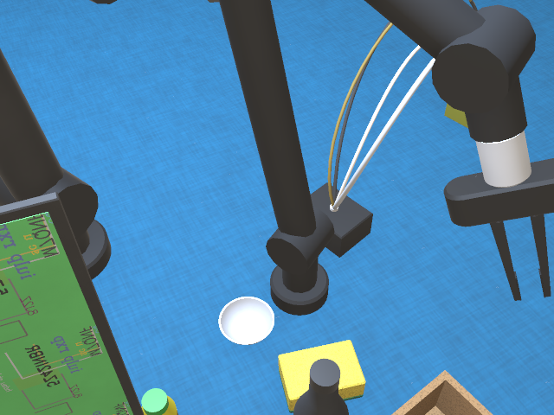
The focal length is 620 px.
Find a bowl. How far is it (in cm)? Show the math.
Pixel: (246, 320)
Opposite edges: (219, 320), (273, 320)
Apparent size = 273 - 219 = 54 px
Physical size ≈ 7.9 cm
Depth = focal length · physical size / apparent size = 620 · 7.9 / 54 = 90.7 cm
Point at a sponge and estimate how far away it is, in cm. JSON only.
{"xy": [301, 363], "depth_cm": 81.7}
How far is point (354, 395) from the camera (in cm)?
81.7
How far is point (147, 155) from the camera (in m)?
1.162
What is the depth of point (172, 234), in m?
1.027
